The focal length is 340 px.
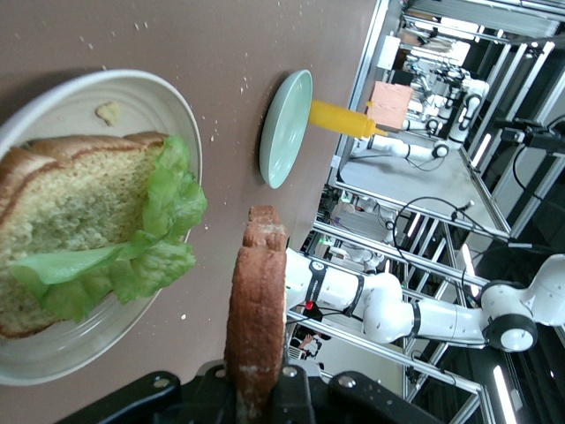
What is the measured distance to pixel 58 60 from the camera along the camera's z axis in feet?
0.572

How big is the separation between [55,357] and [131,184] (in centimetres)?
12.1

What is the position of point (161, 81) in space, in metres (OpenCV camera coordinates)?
(-0.078, -0.084, 0.214)

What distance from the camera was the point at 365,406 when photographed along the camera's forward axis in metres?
0.097

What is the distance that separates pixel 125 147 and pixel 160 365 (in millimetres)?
323

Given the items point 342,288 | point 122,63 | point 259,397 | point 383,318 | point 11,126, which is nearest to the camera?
point 259,397

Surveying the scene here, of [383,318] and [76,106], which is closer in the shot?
[76,106]

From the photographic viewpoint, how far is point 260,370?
10.5cm

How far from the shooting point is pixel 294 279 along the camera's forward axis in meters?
1.017

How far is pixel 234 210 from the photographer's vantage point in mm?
509

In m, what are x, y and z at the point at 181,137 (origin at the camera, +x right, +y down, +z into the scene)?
(-0.084, -0.063, 0.275)

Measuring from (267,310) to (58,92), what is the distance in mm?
137

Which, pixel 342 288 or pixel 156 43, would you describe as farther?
pixel 342 288

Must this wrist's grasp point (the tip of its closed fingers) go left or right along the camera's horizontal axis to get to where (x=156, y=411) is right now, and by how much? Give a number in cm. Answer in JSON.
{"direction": "left", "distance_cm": 2.9}

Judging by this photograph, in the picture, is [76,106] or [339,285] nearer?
[76,106]

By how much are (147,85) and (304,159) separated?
70.9 centimetres

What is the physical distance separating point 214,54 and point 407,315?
861 mm

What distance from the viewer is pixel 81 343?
24.0cm

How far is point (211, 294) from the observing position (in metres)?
0.533

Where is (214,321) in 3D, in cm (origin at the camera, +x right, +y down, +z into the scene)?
(-12.5, 18.6, 60.3)

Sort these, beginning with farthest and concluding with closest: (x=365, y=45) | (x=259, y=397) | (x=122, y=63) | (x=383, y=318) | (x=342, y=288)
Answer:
1. (x=365, y=45)
2. (x=342, y=288)
3. (x=383, y=318)
4. (x=122, y=63)
5. (x=259, y=397)

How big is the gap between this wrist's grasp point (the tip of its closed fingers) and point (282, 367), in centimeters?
4.7

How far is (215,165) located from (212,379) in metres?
0.311

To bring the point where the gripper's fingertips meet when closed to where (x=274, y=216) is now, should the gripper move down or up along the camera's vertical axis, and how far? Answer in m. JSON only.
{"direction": "up", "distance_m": 0.062}

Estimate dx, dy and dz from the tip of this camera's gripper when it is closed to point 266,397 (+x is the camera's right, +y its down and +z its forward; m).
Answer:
(0.004, -0.006, -0.059)

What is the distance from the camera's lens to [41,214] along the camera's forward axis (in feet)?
0.545

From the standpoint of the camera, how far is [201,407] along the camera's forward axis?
3.58 inches
